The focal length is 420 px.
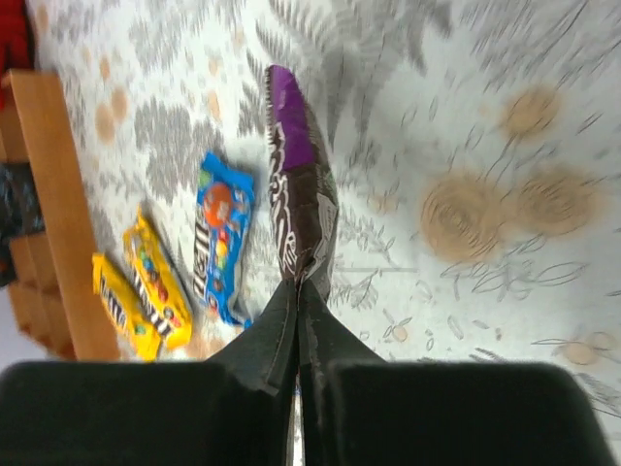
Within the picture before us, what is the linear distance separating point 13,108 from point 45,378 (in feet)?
1.889

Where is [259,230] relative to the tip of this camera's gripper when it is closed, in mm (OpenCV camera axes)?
(-32, -22, 153)

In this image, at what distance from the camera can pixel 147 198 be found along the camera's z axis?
1.290 feet

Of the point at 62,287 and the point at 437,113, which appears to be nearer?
the point at 437,113

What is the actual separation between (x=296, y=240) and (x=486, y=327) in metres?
0.124

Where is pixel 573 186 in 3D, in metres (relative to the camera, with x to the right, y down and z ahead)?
(0.107, -0.019, 0.173)

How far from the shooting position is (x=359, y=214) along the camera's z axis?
24.3 cm

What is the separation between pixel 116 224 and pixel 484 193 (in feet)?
1.262

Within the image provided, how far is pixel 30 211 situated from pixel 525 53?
1.582 ft

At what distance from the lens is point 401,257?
9.14 inches

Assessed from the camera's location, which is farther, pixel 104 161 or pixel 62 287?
pixel 62 287

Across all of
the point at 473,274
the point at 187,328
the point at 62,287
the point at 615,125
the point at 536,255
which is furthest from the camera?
the point at 62,287

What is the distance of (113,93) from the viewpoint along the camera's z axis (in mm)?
393

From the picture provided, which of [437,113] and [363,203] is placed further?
[363,203]

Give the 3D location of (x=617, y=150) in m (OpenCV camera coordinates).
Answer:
(0.117, -0.031, 0.161)

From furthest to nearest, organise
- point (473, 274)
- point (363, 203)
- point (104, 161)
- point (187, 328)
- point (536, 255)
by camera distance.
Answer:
point (104, 161)
point (187, 328)
point (363, 203)
point (473, 274)
point (536, 255)

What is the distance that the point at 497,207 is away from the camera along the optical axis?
0.194 metres

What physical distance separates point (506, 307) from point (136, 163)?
33.8cm

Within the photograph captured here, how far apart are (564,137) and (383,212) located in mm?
92

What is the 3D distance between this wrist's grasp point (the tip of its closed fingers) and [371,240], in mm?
102

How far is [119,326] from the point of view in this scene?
43.6cm

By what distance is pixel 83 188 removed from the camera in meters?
0.482

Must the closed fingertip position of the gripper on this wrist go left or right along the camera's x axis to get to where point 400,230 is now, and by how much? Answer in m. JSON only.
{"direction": "right", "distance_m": 0.053}

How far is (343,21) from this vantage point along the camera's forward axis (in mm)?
223

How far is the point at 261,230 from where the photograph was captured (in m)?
0.301

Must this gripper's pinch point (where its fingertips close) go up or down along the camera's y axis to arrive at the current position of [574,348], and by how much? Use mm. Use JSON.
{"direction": "down", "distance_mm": 31}

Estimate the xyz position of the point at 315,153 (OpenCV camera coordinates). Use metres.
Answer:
(0.002, -0.031, 0.164)
